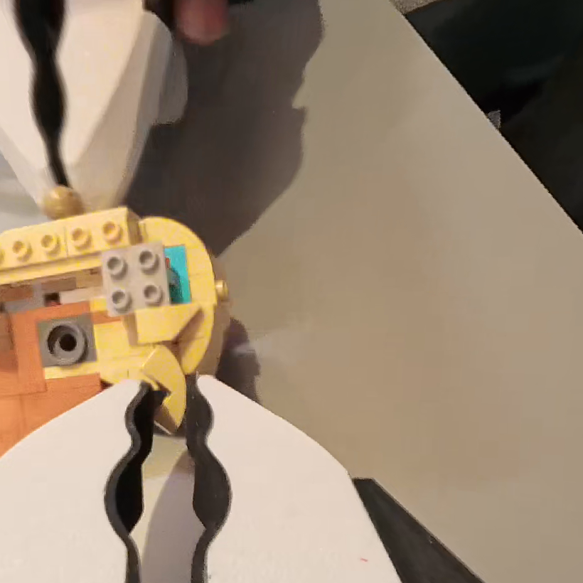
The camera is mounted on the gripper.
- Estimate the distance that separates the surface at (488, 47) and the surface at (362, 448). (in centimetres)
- About 30.1 cm apart.
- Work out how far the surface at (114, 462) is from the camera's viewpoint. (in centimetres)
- 8.9 cm or so.
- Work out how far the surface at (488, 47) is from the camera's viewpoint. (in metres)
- Approximately 0.395 m.
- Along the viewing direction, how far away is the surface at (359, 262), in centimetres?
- About 20.1 cm.
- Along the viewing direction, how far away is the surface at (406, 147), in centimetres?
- That's 22.9 cm.
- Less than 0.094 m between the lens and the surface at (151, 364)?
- no
